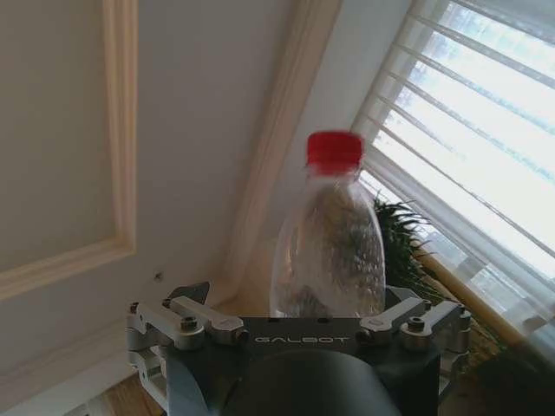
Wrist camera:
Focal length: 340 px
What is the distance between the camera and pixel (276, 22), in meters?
That's 1.825 m.
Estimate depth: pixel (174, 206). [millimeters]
2301 mm.
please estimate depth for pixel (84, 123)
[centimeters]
Its depth is about 162.5 cm.
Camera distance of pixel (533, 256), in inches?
It's 83.3 in away.
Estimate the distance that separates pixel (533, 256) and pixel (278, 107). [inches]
roughly 73.6 in
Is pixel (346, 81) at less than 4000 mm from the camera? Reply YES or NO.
YES
